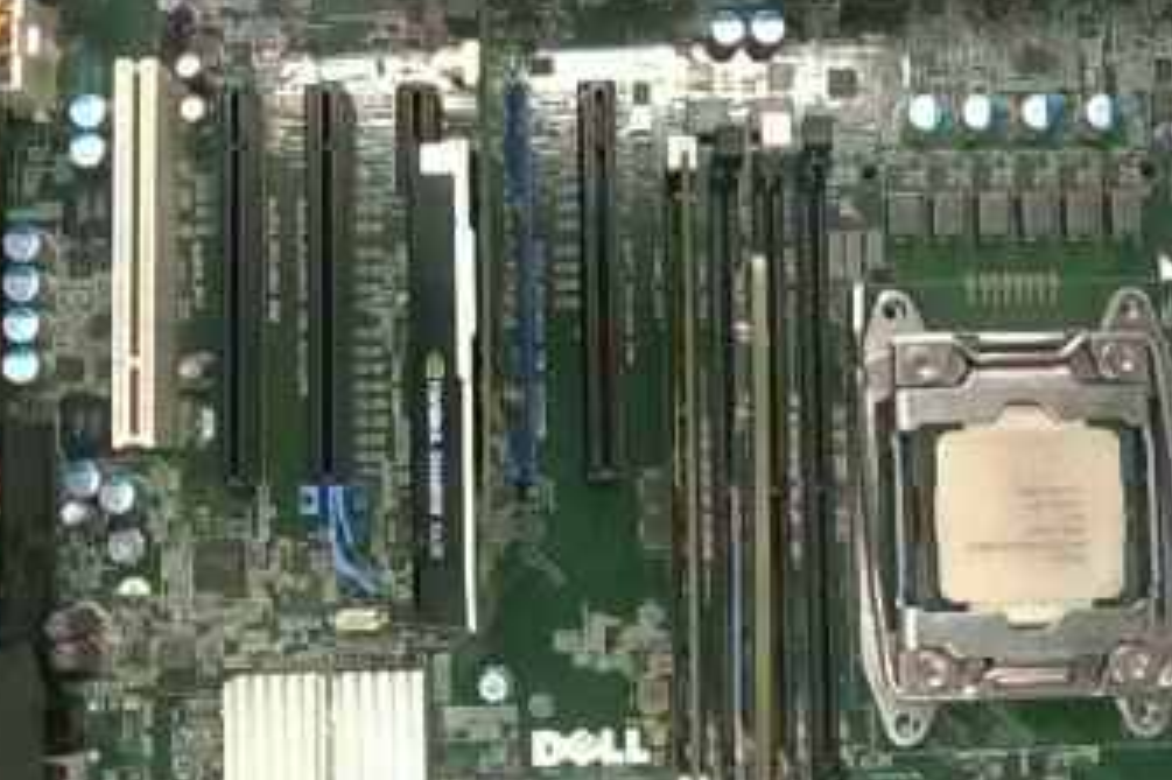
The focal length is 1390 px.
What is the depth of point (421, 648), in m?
0.313
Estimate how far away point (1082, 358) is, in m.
0.321
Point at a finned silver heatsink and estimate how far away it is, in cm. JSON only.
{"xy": [327, 774], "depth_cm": 30.1}
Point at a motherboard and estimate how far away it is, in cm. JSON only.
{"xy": [467, 369], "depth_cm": 24.8}
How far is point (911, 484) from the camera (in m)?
0.317
